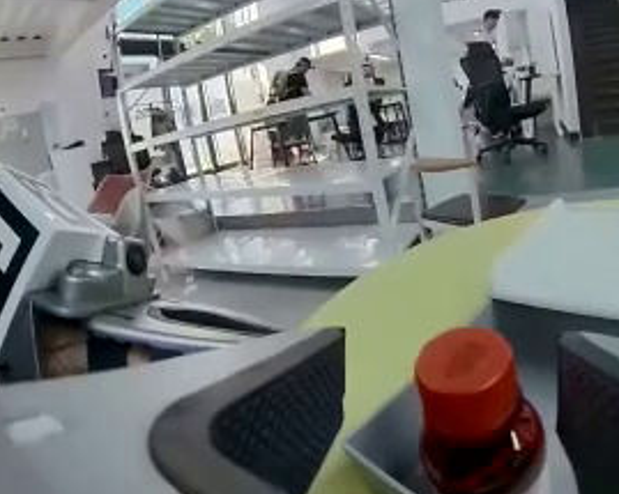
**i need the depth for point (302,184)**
1.8 meters

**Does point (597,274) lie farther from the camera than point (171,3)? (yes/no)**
no

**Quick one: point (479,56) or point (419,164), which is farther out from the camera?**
point (479,56)

